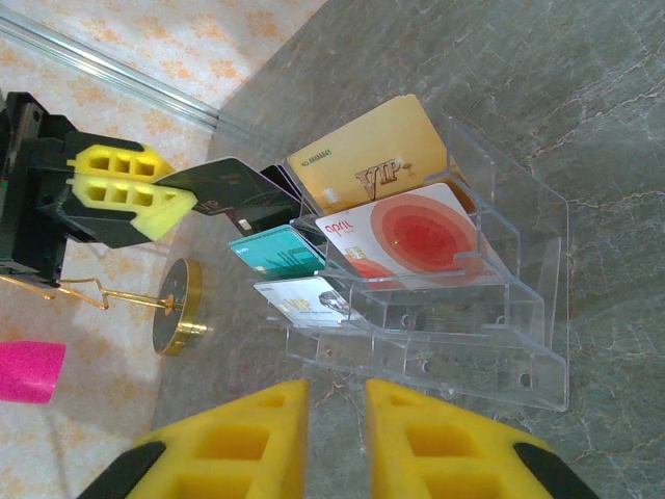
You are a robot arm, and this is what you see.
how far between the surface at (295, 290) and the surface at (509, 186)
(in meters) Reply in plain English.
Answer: Measured in 3D, the distance from the surface at (295, 290) to the surface at (509, 186) is 0.146 metres.
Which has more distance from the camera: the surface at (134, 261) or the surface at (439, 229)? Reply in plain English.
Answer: Checking the surface at (439, 229) against the surface at (134, 261), the farther from the camera turns out to be the surface at (134, 261).
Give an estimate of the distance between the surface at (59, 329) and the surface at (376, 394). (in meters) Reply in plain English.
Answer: Straight-line distance, the surface at (59, 329) to the surface at (376, 394): 0.735 metres.
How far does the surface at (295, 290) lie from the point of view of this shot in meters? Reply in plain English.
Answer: The camera is separated from the surface at (295, 290) by 0.268 metres.
